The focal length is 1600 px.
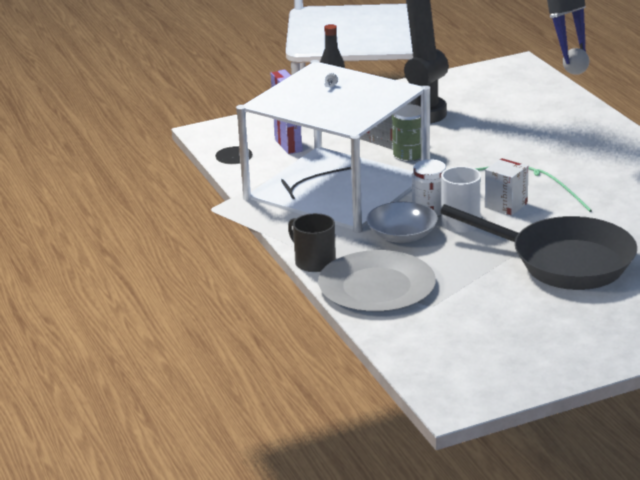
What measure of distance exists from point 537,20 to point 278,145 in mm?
2999

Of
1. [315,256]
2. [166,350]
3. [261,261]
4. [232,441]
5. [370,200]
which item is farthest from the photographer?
[261,261]

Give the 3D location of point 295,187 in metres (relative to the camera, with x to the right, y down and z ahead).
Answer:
(-0.053, -0.114, 3.480)

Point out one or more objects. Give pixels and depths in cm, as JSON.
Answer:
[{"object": "pan", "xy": [565, 248], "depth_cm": 321.5}]

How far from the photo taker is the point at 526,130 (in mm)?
3704

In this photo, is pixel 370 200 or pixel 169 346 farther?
pixel 169 346

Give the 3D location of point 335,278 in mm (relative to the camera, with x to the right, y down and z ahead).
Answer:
(30, 76, 3135)

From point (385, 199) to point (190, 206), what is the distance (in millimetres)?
1838

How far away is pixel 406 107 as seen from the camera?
11.739 ft

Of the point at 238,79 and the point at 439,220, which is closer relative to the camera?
the point at 439,220

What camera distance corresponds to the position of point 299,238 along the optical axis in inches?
124.16

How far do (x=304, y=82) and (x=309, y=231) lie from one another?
15.64 inches

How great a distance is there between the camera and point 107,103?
5.894 metres

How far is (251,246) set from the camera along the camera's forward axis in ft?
16.155

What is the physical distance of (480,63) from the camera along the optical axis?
159.54 inches

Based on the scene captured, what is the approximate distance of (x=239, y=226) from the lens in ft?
16.529

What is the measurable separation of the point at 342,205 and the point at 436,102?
493 millimetres

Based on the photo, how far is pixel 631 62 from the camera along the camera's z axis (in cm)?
604.0
